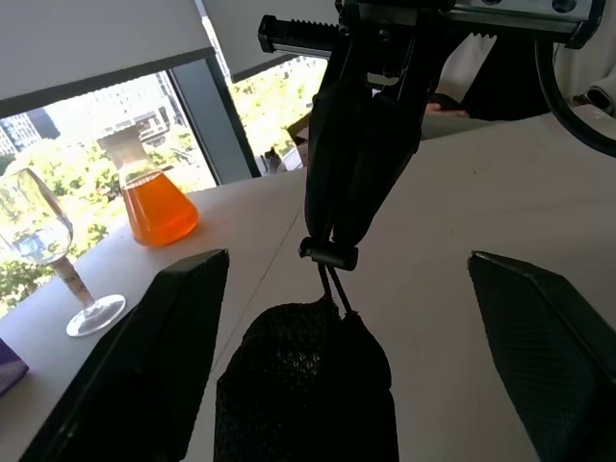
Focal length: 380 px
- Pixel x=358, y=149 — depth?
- Roughly 0.11 m.
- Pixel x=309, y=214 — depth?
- Roughly 0.11 m.
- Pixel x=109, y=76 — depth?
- Roughly 0.93 m.
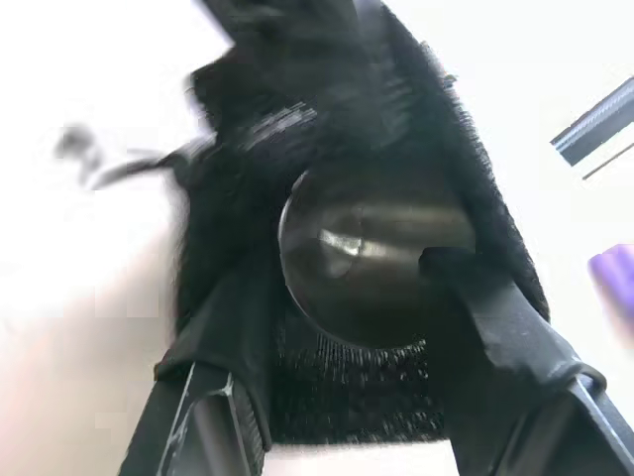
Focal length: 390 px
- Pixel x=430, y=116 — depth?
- Roughly 0.08 m.
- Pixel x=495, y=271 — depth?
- Roughly 0.08 m.
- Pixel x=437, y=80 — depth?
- Roughly 0.08 m.
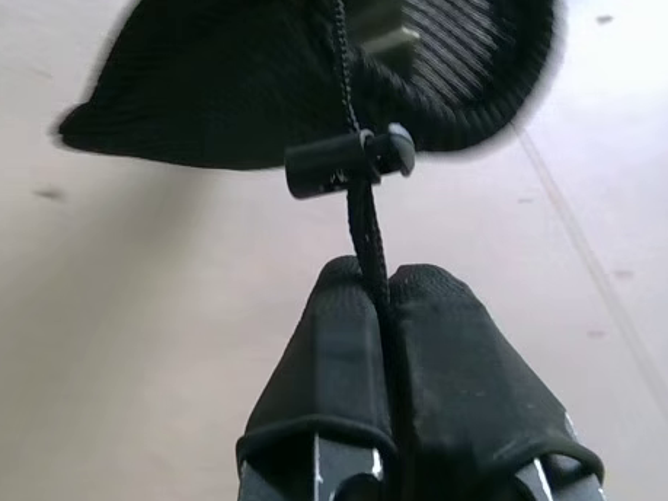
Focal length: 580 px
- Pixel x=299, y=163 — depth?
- Roughly 0.09 m.
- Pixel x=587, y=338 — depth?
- Roughly 0.26 m.
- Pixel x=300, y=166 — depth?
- Roughly 0.09 m.
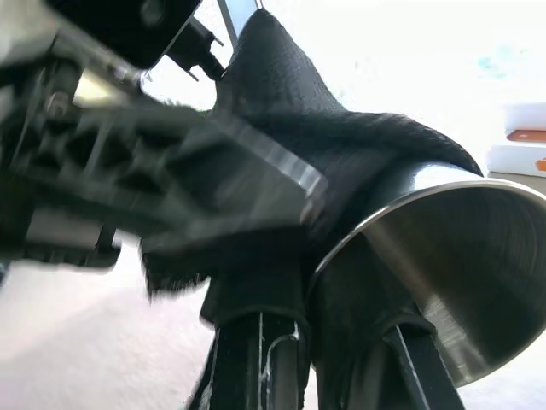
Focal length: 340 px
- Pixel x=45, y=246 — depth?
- Roughly 0.09 m.
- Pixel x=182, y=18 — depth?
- Roughly 0.12 m.
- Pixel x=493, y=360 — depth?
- Roughly 0.09 m.
